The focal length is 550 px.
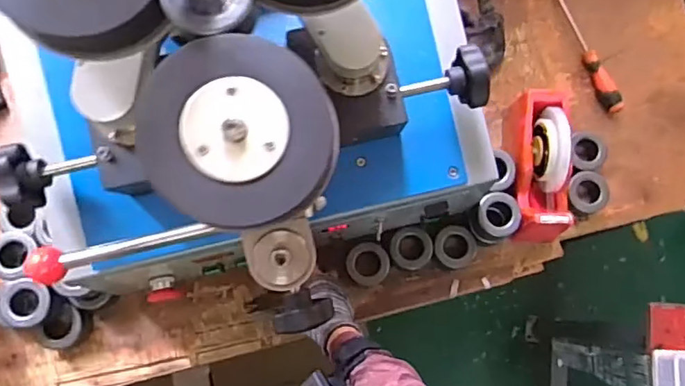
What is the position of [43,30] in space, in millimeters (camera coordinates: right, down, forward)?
(-202, -110, 398)

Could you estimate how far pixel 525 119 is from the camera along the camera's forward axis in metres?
0.732

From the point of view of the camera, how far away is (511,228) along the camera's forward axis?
725mm

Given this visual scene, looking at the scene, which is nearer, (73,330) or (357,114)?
(357,114)

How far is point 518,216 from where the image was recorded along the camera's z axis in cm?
72.5

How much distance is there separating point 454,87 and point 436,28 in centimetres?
10.2

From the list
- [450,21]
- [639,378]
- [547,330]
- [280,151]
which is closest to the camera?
[280,151]

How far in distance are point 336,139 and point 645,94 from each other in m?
0.647

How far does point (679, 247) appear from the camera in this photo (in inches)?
54.73

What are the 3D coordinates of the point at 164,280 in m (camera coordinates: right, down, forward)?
(-0.220, 0.110, 0.700)

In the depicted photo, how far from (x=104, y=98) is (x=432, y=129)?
330mm

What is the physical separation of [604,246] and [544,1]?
79.3 centimetres

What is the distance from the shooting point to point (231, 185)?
15.29 inches

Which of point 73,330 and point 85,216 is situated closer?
point 85,216

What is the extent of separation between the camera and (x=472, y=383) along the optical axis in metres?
1.326

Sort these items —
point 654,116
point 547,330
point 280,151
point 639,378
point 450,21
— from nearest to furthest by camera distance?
point 280,151 < point 450,21 < point 639,378 < point 654,116 < point 547,330

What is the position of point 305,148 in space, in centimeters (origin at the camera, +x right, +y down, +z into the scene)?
(-2.5, -3.0, 38.9)

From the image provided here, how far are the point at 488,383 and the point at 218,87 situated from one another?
1180 millimetres

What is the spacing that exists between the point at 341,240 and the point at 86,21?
15.97 inches

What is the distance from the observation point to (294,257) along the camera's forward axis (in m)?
0.496

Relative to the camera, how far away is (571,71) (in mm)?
829

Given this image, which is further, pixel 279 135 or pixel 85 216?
pixel 85 216

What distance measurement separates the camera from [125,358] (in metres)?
0.754
